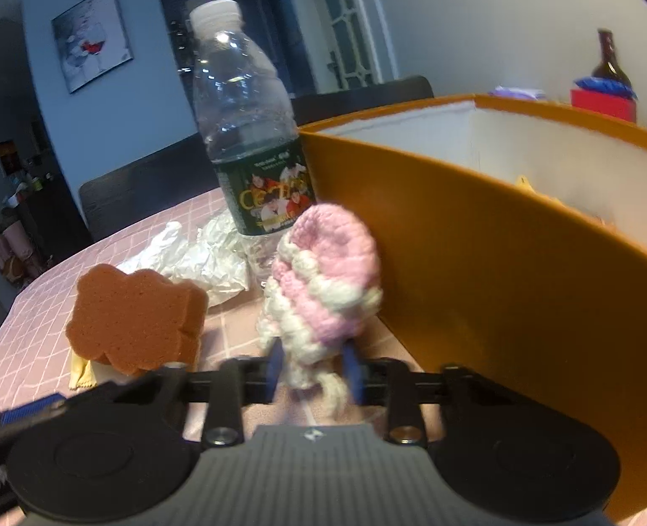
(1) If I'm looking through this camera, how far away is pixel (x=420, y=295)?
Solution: 13.7 cm
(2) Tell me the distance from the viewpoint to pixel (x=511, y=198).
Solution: 6.9 cm
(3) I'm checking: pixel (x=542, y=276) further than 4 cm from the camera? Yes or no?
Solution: yes
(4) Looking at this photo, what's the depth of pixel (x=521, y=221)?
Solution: 6.8 cm
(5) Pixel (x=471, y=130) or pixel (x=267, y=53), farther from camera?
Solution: pixel (x=267, y=53)
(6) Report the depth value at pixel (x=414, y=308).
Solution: 14.8 cm
